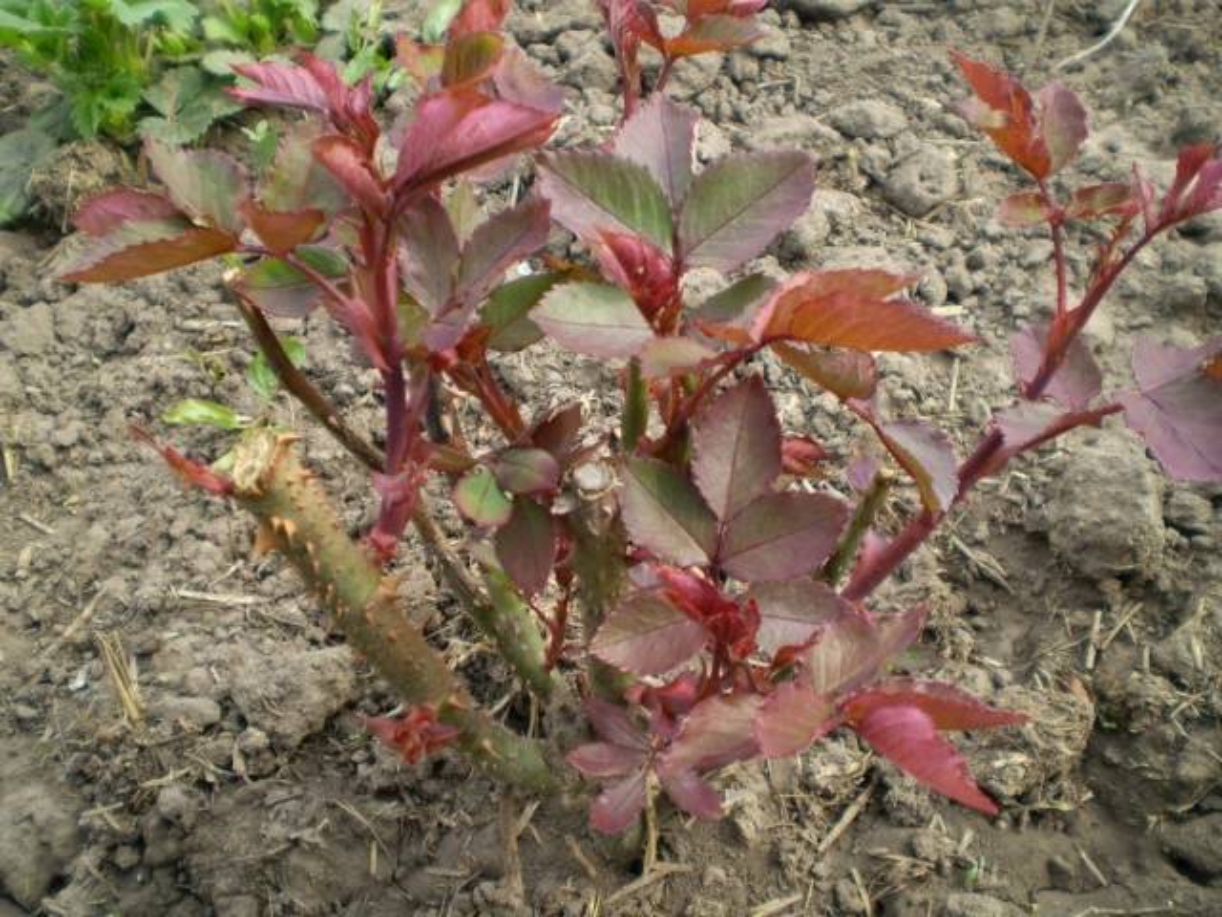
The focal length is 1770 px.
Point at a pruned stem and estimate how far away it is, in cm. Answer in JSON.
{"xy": [367, 602], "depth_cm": 46.4}
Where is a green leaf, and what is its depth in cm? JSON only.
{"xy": [606, 197], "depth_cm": 41.5}
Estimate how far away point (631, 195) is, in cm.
41.5
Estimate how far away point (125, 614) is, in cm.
65.1
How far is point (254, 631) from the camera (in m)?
0.639
